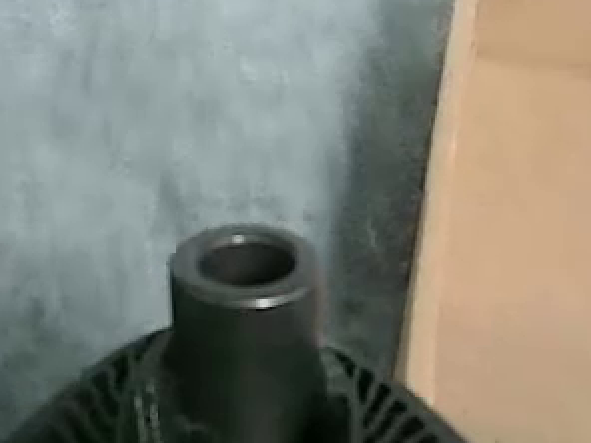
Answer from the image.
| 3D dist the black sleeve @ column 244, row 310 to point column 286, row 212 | 14.2 centimetres |
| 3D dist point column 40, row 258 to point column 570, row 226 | 13.9 centimetres |
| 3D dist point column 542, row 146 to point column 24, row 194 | 14.6 centimetres |
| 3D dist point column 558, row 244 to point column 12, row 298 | 14.1 centimetres |
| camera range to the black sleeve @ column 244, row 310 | 10.0 centimetres |
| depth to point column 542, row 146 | 26.1 centimetres |
